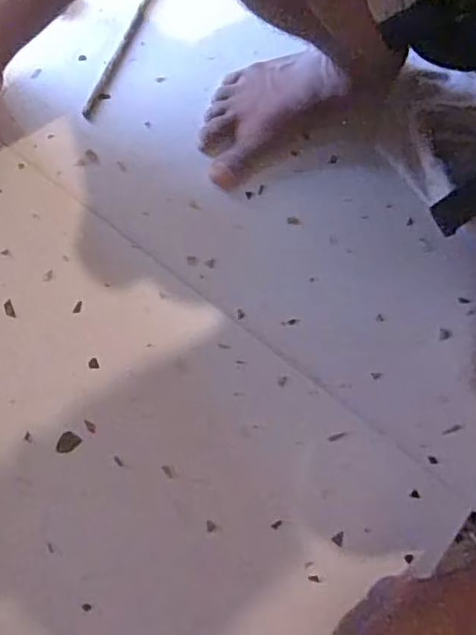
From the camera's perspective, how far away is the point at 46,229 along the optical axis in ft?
1.819

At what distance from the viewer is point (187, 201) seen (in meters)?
0.582

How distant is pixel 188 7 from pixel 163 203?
8.72 inches

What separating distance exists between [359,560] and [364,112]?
42.7cm

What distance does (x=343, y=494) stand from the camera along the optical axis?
22.76 inches

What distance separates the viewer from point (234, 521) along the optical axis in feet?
1.851

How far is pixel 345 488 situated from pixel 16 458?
0.300 meters

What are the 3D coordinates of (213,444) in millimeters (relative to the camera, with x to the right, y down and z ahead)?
(-28, 112, 566)

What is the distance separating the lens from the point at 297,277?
59.5cm

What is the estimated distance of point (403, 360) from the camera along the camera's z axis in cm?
59.9

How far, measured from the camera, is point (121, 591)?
1.799ft

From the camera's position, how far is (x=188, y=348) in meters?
0.569

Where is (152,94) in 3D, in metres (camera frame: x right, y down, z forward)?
(-0.090, -0.234, 0.585)

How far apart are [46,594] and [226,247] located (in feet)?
1.162

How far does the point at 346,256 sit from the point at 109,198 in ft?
0.794

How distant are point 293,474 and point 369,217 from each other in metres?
0.259

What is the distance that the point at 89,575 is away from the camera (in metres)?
0.545

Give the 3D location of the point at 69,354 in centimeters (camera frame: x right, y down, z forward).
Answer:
(-16.2, 3.2, 55.3)
